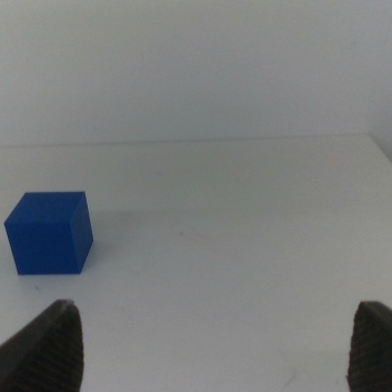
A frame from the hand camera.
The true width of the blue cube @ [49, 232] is 7.1 cm.
